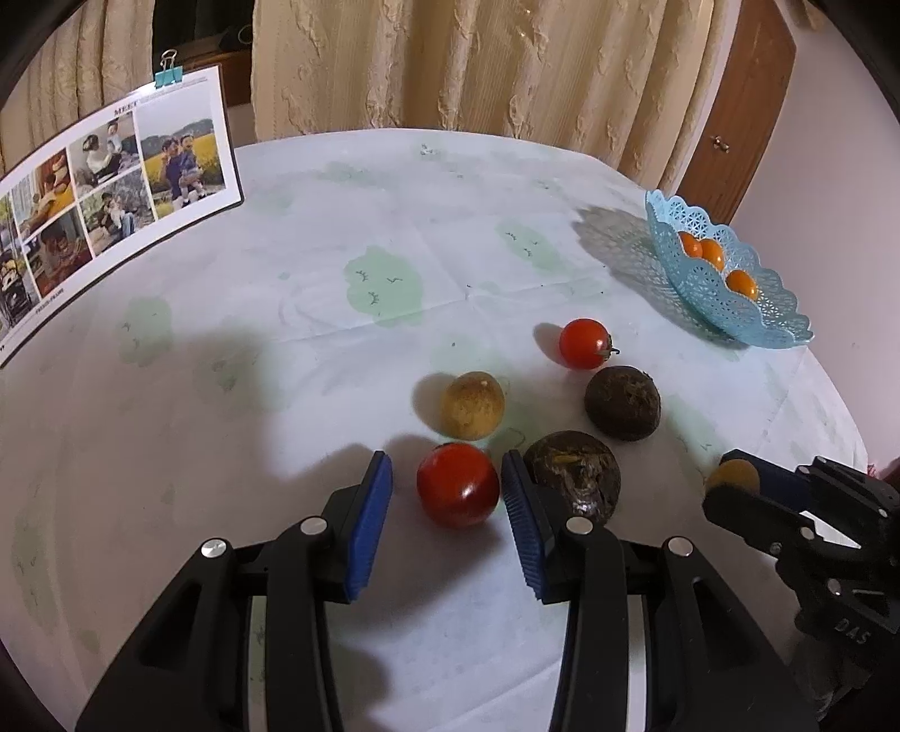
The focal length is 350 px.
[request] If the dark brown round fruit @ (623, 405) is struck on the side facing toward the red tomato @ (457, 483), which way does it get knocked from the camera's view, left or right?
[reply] right
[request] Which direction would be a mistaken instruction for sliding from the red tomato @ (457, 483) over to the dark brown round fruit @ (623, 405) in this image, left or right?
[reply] left
